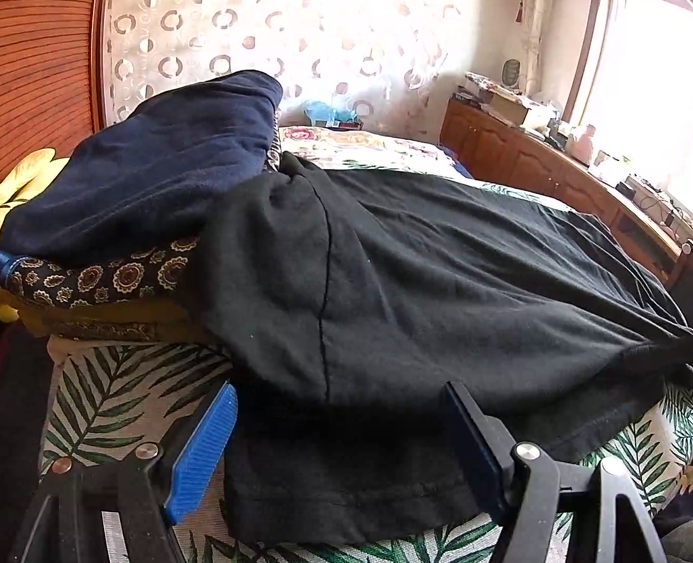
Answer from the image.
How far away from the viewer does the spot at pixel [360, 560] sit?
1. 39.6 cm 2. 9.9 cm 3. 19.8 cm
2. 9.9 cm
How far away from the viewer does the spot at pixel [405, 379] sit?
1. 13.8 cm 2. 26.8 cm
1. 13.8 cm
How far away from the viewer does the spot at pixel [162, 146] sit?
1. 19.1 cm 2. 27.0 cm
1. 19.1 cm
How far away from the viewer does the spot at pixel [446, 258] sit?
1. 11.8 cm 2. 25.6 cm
2. 25.6 cm
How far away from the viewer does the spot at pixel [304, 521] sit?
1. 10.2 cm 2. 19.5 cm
1. 10.2 cm
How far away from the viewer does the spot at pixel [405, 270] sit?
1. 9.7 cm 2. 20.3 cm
2. 20.3 cm
